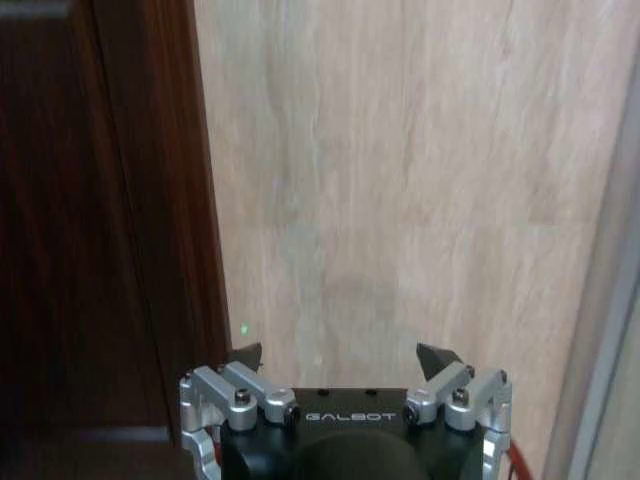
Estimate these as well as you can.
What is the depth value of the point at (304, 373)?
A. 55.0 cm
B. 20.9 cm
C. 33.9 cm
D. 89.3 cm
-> A
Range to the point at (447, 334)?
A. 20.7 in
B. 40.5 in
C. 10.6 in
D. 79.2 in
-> A
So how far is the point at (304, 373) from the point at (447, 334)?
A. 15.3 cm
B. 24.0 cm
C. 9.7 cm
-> B
